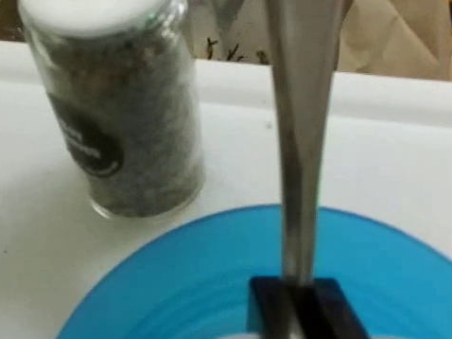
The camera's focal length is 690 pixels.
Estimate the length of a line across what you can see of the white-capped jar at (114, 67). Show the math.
Real size ≈ 3.9 cm
Edge pixels: (44, 85), (189, 50)
Size in the image = √((189 - 44)² + (85 - 50)²) = 149 px
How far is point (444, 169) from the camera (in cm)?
23.5
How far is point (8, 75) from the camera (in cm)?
27.7
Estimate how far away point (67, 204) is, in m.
0.246
